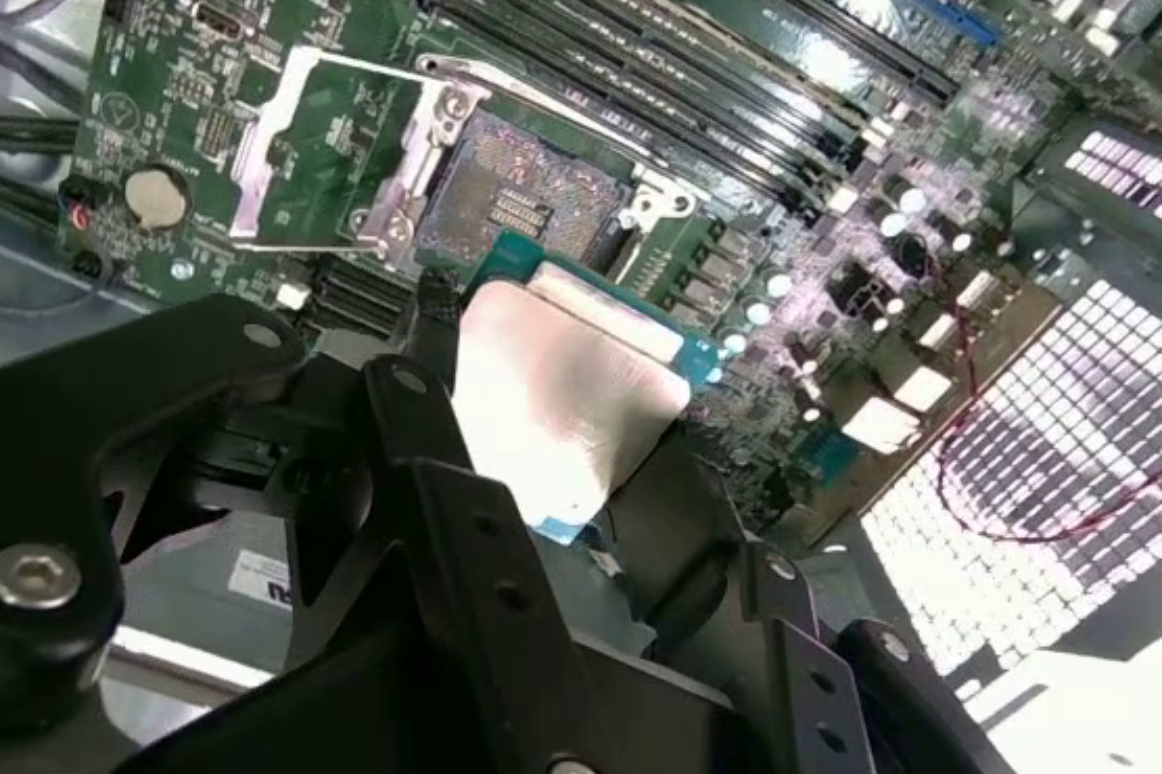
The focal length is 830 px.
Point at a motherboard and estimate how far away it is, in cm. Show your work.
Location: (778, 143)
Edges: (65, 246), (1012, 246)
Size in pixels = 1012 - 65 = 947 px
True size ≈ 32.8 cm
Distance = focal length · true size / size in pixels = 830 · 32.8 / 947 = 28.7 cm
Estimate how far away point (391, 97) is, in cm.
26.4
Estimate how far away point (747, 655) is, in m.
0.099
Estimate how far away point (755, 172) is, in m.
0.274
